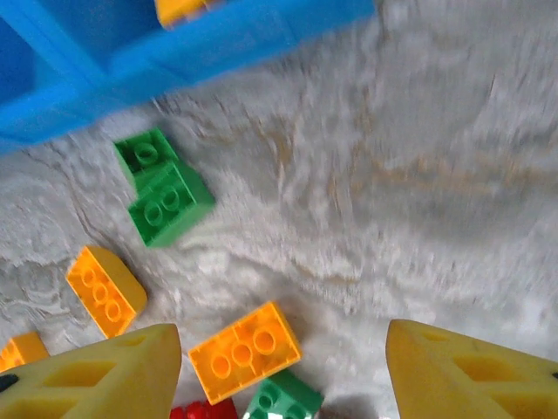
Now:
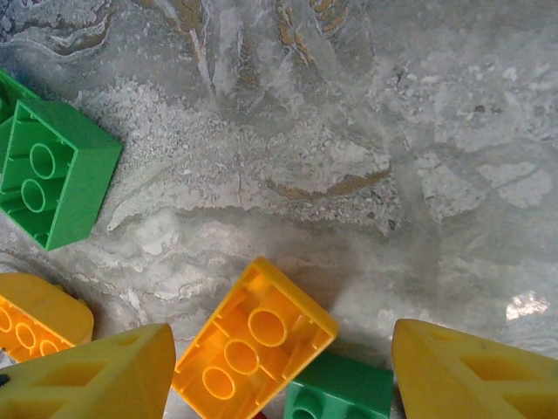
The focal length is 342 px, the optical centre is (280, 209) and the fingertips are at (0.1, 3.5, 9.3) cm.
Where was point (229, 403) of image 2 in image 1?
[222, 380]
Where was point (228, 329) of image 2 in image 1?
[240, 335]
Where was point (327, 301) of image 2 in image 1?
[301, 340]
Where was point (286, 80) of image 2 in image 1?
[323, 213]
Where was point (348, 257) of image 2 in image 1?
[321, 319]
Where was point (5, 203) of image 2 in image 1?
[132, 210]
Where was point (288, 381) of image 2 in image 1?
[264, 375]
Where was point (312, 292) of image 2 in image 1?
[295, 331]
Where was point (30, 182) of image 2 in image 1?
[155, 206]
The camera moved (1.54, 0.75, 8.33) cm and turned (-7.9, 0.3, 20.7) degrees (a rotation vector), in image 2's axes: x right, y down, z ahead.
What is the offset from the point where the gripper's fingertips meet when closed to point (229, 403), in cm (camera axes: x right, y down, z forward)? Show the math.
Same point in image 1: (222, 380)
Lens distortion: small
With the camera's turn undone = (222, 380) rotated by (7.9, -0.3, -20.7) degrees = (276, 334)
Shift in y = 334 - 403 = -69 px
Pixels from centre = 334 - 209 = 125 px
Depth = (focal length × move down - pixels from centre × move ahead) / shift = (342 × 0.75 - 125 × 8.33) / (-69) = (256.5 - 1041.25) / (-69) = -784.75 / (-69) = 11.4 cm
Right of the camera = (x - centre x) × depth / focal length = (229 - 280) × 11.4 / 342 = -1.7 cm
Down from the camera = (y - centre y) × depth / focal length = (403 - 209) × 11.4 / 342 = 6.5 cm
Offset = (right, down, depth) - fingertips = (-1.7, 6.5, 11.4) - (0.1, 3.5, 9.3) = (-1.8, 3.0, 2.1) cm
Between the fingers? no
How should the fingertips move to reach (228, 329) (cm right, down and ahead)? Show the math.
Same point in image 1: (240, 335)
Lens distortion: small
With the camera's turn undone = (240, 335) rotated by (7.9, -0.3, -20.7) degrees = (277, 291)
Shift in x = 277 - 228 = 49 px
Pixels from centre = 277 - 280 = -3 px
Depth = (focal length × move right - pixels from centre × move ahead) / shift = (342 × 1.54 - (-3) × 8.33) / 49 = (526.68 - (-24.99)) / 49 = 551.67 / 49 = 11.3 cm
Right of the camera = (x - centre x) × depth / focal length = (228 - 280) × 11.3 / 342 = -1.7 cm
Down from the camera = (y - centre y) × depth / focal length = (329 - 209) × 11.3 / 342 = 4.0 cm
Offset = (right, down, depth) - fingertips = (-1.7, 4.0, 11.3) - (0.1, 3.5, 9.3) = (-1.8, 0.5, 2.0) cm
Between the fingers? no
